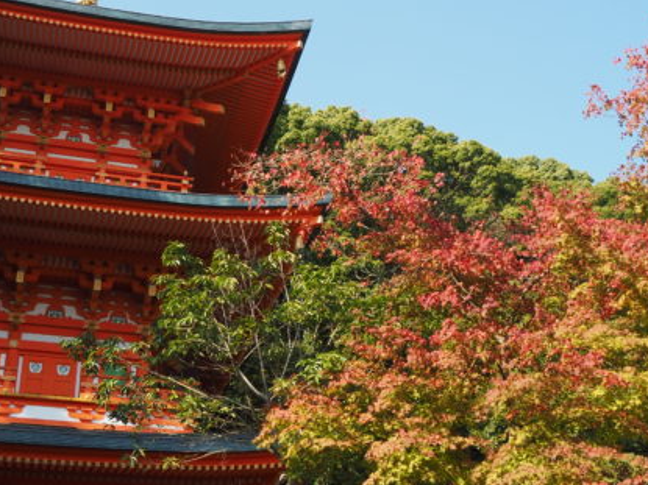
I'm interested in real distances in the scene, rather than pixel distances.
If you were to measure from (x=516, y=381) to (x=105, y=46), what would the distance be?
457 inches

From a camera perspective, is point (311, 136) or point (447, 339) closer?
point (447, 339)

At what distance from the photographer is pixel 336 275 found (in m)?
9.91

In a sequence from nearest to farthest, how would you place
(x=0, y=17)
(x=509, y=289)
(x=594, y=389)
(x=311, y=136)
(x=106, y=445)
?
(x=594, y=389)
(x=509, y=289)
(x=106, y=445)
(x=0, y=17)
(x=311, y=136)

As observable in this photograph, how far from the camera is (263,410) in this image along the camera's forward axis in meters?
9.46

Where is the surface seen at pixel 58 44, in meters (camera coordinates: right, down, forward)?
(-5.05, -3.77, 16.26)

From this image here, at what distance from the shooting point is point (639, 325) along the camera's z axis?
800cm

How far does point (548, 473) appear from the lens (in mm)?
6987

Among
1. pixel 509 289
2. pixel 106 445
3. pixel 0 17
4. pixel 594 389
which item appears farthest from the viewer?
pixel 0 17

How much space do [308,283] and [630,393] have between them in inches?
136

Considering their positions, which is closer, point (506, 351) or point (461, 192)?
point (506, 351)

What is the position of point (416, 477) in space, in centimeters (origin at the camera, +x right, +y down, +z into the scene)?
(83, 212, 765)

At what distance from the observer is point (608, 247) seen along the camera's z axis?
7994 millimetres

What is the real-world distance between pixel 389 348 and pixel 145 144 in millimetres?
9815

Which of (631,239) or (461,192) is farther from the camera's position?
(461,192)

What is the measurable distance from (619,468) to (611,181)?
287cm

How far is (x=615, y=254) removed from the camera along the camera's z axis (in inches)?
309

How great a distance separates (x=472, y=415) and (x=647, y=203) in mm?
2558

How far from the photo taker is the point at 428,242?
947 centimetres

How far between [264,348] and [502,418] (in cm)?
288

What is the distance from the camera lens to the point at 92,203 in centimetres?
1376

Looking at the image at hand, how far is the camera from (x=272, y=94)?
18306mm

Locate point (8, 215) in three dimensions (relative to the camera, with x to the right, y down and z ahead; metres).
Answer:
(-5.24, -0.45, 13.97)
